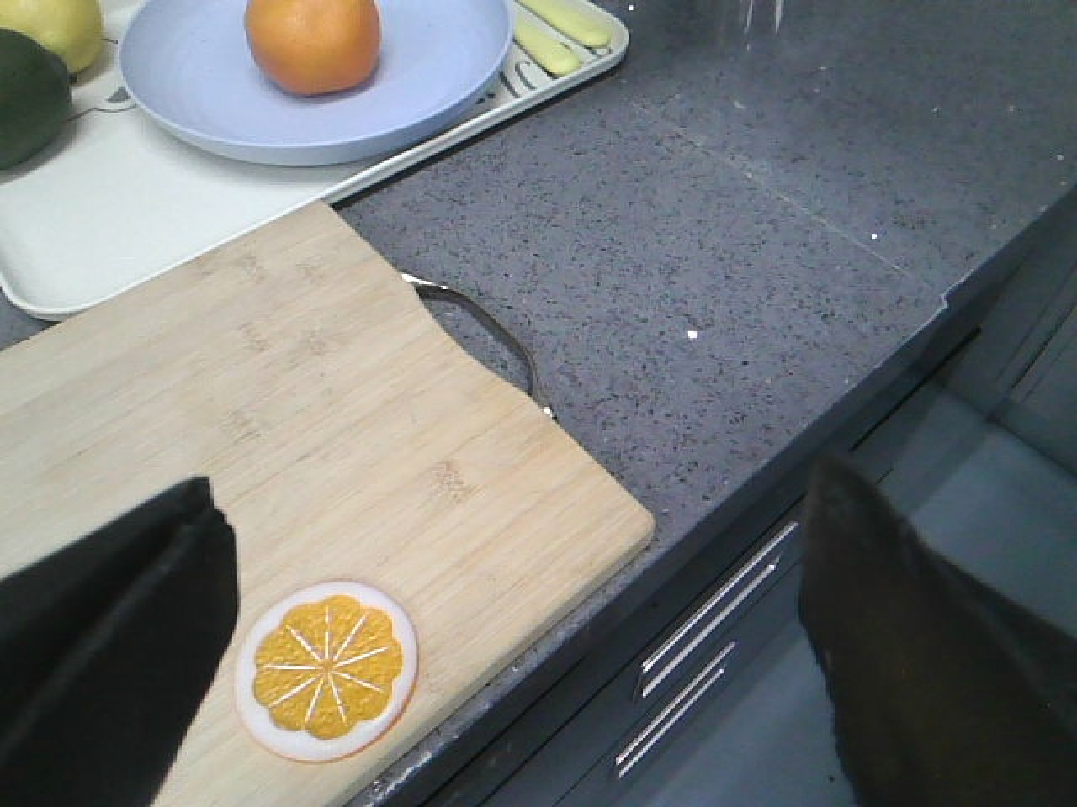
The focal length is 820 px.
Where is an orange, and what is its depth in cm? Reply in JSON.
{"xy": [315, 46], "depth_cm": 44.5}
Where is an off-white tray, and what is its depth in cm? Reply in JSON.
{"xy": [118, 202], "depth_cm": 43.5}
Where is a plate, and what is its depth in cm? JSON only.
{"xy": [189, 68], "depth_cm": 51.4}
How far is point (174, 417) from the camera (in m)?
0.333
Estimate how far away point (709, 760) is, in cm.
105.7
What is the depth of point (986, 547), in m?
1.241
